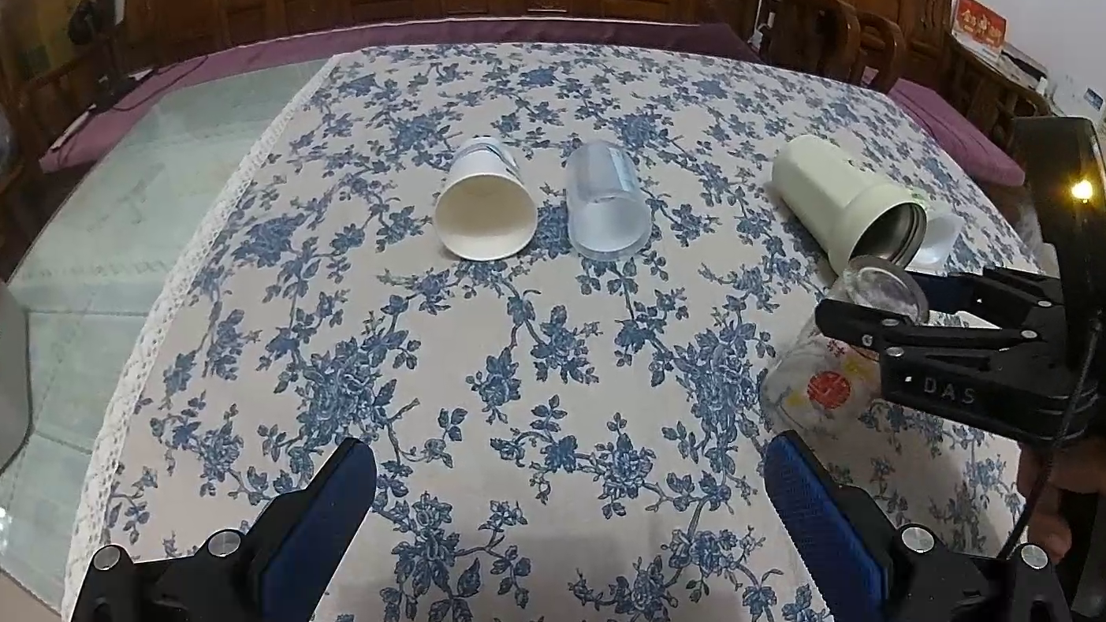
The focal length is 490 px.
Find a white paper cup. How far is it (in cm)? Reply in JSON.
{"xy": [486, 213], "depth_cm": 32.3}
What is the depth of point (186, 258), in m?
0.33
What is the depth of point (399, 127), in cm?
47.0
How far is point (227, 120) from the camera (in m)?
0.50
